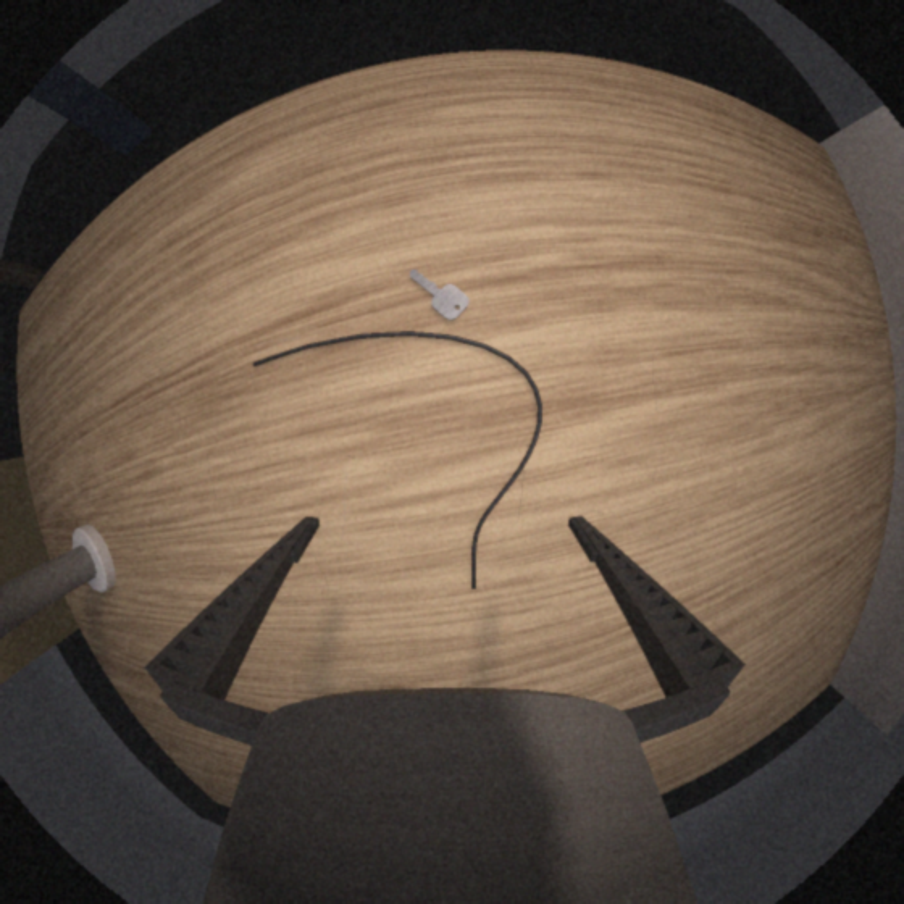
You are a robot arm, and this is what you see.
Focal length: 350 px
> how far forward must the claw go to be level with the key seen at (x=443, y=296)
13 centimetres
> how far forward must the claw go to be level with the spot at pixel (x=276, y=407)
12 centimetres
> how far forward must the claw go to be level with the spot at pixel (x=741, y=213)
15 centimetres
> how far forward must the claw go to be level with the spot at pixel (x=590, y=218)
14 centimetres
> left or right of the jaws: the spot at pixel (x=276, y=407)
left
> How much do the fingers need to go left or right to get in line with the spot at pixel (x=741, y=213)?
right by 31 centimetres
